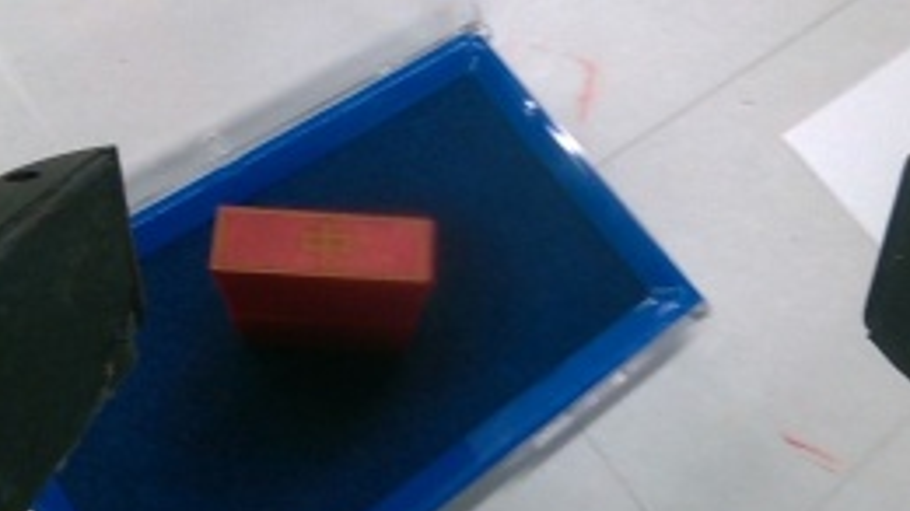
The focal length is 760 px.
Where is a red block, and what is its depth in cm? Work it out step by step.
Pixel: (323, 274)
Endpoints: (210, 272), (430, 285)
Apparent size = √((430 - 210)² + (285 - 272)²) = 220 px
Actual size ≈ 3.4 cm
Distance from the camera = focal length × actual size / apparent size = 760 × 3.4 / 220 = 11.7 cm
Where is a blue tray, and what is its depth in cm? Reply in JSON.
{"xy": [264, 467], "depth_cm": 14.0}
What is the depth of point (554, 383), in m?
0.153
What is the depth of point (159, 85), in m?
0.184
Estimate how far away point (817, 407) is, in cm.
17.4
